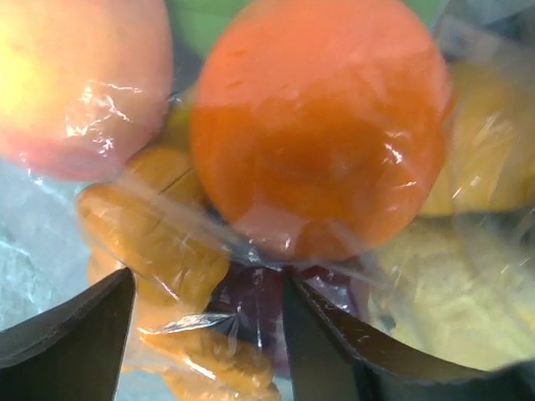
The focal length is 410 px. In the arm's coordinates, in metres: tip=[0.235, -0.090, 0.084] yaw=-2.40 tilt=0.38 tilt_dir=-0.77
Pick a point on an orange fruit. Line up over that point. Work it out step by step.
Orange fruit: at (323, 97)
Spot straight below the gripper: (210, 248)
Error right in the image ≈ 0.039 m
Error up in the image ≈ 0.062 m
Image right, in the arm's axes = (cos(yaw), sin(yaw)) = (cos(-2.40), sin(-2.40)) = (-0.737, -0.675)
Image up, in the arm's axes = (-sin(yaw), cos(yaw)) = (0.675, -0.737)
Move = error right × image right + error up × image up = 0.039 × (-0.737, -0.675) + 0.062 × (0.675, -0.737) = (0.013, -0.072) m
New position = tip + move = (0.235, -0.090) + (0.013, -0.072) = (0.248, -0.162) m
Length of the move = √(0.013² + (-0.072)²) = 0.073 m
Lined up before the move (within 0.02 m)? 0.073 ≥ 0.02, so no
